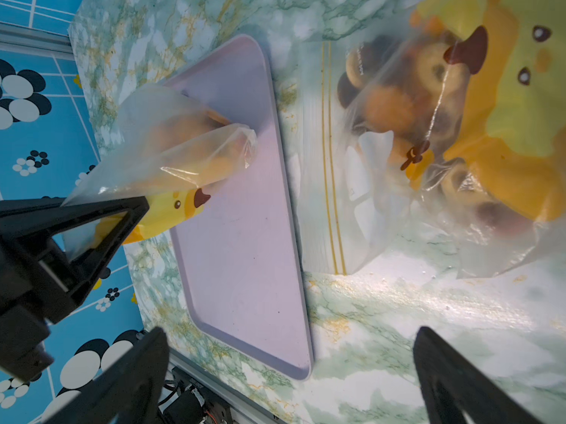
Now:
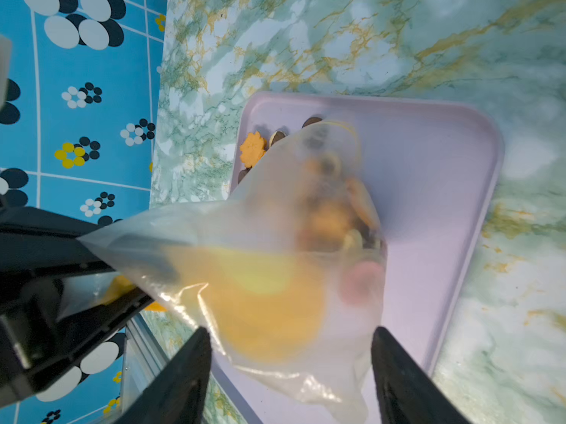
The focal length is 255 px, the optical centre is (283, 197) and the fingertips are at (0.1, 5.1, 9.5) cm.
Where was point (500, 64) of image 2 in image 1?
[252, 3]
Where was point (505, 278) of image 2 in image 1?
[300, 130]
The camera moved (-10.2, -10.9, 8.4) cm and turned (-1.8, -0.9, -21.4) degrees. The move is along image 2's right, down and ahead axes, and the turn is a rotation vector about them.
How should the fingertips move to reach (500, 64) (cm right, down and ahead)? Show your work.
In image 1: (252, 3)
Lens distortion: small
With the camera's turn undone = (252, 3) rotated by (1.8, 0.9, 21.4) degrees = (331, -7)
Disparity in x = 331 − 500 = -169 px
Pixels from centre = 331 − 283 = 48 px
Depth = (focal length × move right − pixels from centre × move ahead) ÷ disparity = (255 × (-10.2) − 48 × 8.4) ÷ (-169) = (-2601 − 403.2) ÷ (-169) = -3004.2 ÷ (-169) = 17.8 cm
Right of the camera ≈ 15.2 cm
Down from the camera ≈ -8.7 cm
Offset = (right, down, depth) − fingertips = (15.2, -8.7, 17.8) − (0.1, 5.1, 9.5) = (15.1, -13.8, 8.3) cm
Between the fingers? no
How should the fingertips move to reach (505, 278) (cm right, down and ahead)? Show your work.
In image 1: (300, 130)
Lens distortion: small
With the camera's turn undone = (300, 130) rotated by (1.8, 0.9, 21.4) degrees = (329, 133)
Disparity in x = 329 − 505 = -176 px
Pixels from centre = 329 − 283 = 46 px
Depth = (focal length × move right − pixels from centre × move ahead) ÷ disparity = (255 × (-10.2) − 46 × 8.4) ÷ (-176) = (-2601 − 386.4) ÷ (-176) = -2987.4 ÷ (-176) = 17.0 cm
Right of the camera ≈ 14.8 cm
Down from the camera ≈ 5.1 cm
Offset = (right, down, depth) − fingertips = (14.8, 5.1, 17.0) − (0.1, 5.1, 9.5) = (14.7, 0.0, 7.5) cm
Between the fingers? no
